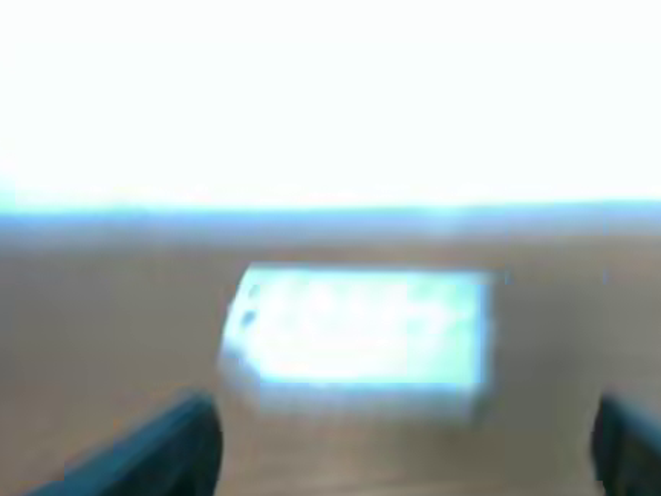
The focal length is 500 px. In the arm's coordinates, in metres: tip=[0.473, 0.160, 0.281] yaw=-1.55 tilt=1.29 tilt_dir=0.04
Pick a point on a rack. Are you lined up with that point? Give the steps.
Rack: pixel (361, 336)
Going straight down, the gripper lands: below the image
Error right in the image ≈ -0.066 m
Error up in the image ≈ 0.145 m
Image right, in the arm's axes = (cos(yaw), sin(yaw)) = (cos(-1.55), sin(-1.55)) = (0.021, -1.000)
Image up, in the arm's axes = (-sin(yaw), cos(yaw)) = (1.000, 0.021)
Move = error right × image right + error up × image up = -0.066 × (0.021, -1.000) + 0.145 × (1.000, 0.021) = (0.144, 0.069) m
New position = tip + move = (0.473, 0.160) + (0.144, 0.069) = (0.617, 0.229) m
Distance to move = √(0.144² + 0.069²) = 0.160 m
Lined up (within 0.02 m)? 0.160 ≥ 0.02, so no
